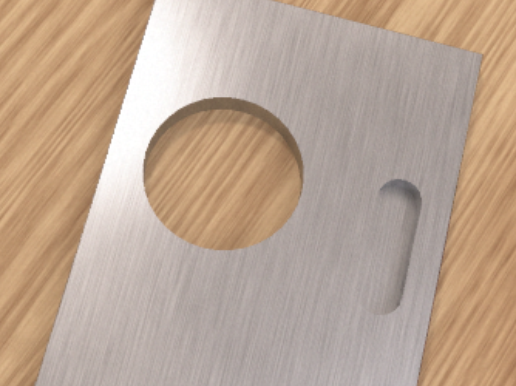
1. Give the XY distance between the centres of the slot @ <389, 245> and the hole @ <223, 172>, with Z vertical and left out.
roughly 5.3 cm
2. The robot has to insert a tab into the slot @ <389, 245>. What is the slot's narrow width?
roughly 1.3 cm
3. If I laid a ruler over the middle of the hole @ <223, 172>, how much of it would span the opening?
roughly 4.7 cm
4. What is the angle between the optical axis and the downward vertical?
roughly 18°
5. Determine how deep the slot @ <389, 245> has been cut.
roughly 0.7 cm
